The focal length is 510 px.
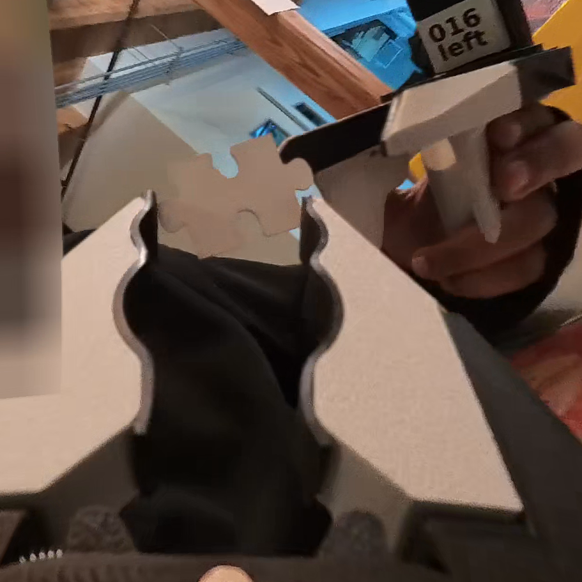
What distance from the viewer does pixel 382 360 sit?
0.281ft

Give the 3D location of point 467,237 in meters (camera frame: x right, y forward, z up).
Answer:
(0.078, 0.242, 0.026)

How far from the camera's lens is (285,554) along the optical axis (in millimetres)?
319

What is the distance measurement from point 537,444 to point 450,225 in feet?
0.617

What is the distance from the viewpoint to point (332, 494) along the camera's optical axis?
0.078 meters

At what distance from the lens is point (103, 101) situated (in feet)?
13.761

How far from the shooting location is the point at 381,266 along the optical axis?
0.351ft

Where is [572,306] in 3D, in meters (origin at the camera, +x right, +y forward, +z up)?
(0.148, 0.297, -0.005)

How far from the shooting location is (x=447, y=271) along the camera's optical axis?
25.2 centimetres

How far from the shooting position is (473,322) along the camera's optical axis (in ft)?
1.061

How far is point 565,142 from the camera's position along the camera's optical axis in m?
0.213

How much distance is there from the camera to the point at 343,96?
1942 millimetres

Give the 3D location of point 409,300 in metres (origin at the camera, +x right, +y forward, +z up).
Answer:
(0.021, 0.098, -0.001)
